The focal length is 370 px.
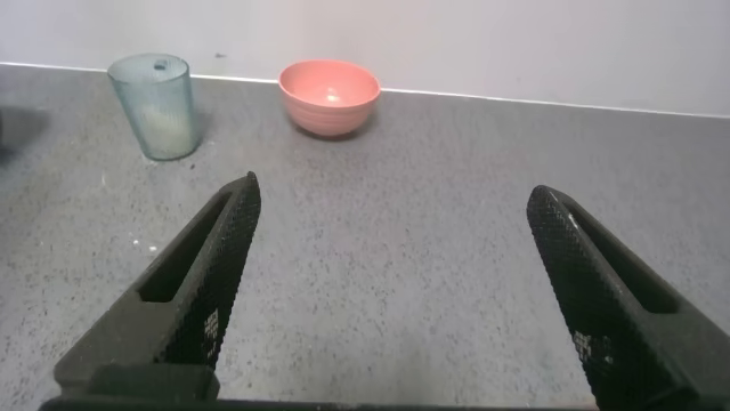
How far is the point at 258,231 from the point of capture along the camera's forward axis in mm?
405

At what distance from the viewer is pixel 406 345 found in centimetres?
32.8

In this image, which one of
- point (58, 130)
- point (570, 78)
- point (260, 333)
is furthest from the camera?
point (570, 78)

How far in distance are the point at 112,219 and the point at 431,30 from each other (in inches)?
21.55

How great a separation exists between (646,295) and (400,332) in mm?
275

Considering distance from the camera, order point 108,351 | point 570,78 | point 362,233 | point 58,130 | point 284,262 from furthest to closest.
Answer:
point 570,78, point 58,130, point 362,233, point 284,262, point 108,351

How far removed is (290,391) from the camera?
0.948ft

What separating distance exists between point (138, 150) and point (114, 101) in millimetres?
144

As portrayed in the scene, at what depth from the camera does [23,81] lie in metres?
0.571

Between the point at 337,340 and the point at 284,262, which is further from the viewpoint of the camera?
the point at 284,262

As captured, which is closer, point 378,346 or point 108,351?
point 108,351

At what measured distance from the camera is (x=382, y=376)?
306mm

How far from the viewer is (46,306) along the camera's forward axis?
31.6cm

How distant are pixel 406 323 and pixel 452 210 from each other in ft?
0.577

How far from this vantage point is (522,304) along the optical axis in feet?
1.228

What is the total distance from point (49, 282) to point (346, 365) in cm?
27.9

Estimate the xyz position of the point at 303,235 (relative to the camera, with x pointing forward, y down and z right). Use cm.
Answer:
(40.8, 2.9, -6.4)

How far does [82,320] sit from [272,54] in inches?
19.18

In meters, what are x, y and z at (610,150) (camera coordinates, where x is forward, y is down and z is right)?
(0.624, -0.101, 0.422)

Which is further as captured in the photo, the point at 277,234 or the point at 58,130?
the point at 58,130

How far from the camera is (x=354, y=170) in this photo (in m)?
0.502

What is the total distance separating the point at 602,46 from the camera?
66.0 centimetres

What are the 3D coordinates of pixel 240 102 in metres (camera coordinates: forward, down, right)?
(0.599, -0.174, -0.198)
